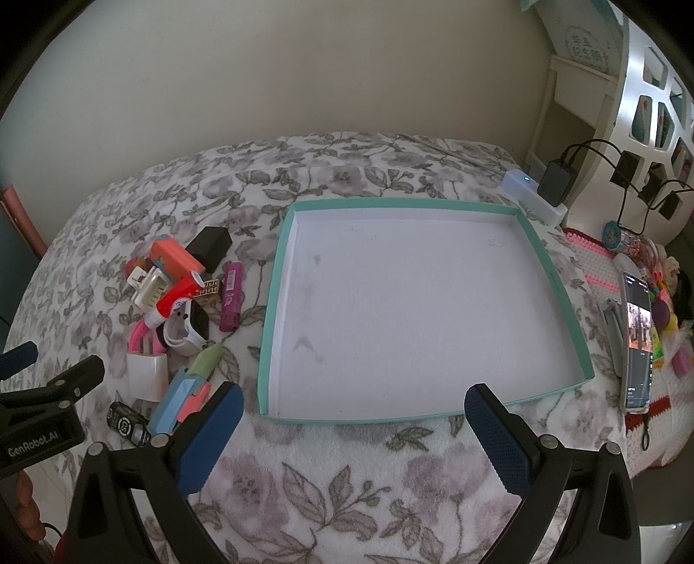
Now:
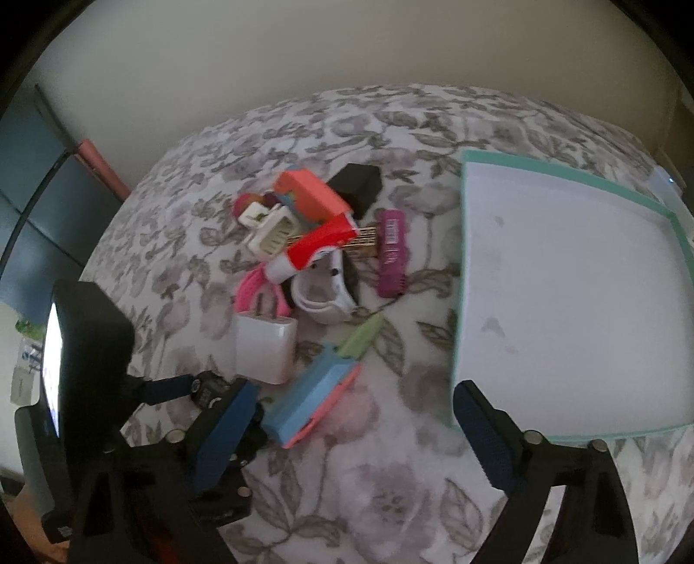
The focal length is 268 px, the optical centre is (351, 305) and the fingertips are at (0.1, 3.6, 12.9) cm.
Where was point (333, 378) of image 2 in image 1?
[184, 392]
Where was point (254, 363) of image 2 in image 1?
[141, 389]
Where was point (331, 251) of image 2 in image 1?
[185, 301]
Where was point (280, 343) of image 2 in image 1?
[155, 372]
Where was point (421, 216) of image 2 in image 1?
[256, 264]
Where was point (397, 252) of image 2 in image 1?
[232, 296]
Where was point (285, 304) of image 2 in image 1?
[160, 343]
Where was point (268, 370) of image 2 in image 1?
[151, 392]
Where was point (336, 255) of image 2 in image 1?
[188, 304]
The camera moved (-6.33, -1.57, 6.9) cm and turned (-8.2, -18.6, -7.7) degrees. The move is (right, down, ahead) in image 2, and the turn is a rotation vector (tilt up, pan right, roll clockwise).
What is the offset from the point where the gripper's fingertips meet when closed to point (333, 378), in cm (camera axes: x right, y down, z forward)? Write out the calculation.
In image 1: (184, 392)
Lens distortion: too large to triangulate
Depth ≈ 14.3 cm
Right of the camera = (x - centre x) × depth / focal length = (333 - 351) × 14.3 / 268 = -1.0 cm
Down from the camera = (y - centre y) × depth / focal length = (378 - 305) × 14.3 / 268 = 3.9 cm
Offset = (right, down, depth) - fingertips = (-1.0, 3.9, 14.3) - (0.1, 3.6, 12.9) = (-1.1, 0.3, 1.4) cm
Between the fingers? maybe
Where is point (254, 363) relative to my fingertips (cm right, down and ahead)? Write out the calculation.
In image 1: (141, 389)
Lens distortion: too large to triangulate
Depth ≈ 16.6 cm
Right of the camera ≈ -6.4 cm
Down from the camera ≈ 3.8 cm
Offset = (right, down, depth) - fingertips = (-6.4, 3.8, 16.6) - (0.1, 3.6, 12.9) = (-6.5, 0.2, 3.7) cm
Between the fingers? no
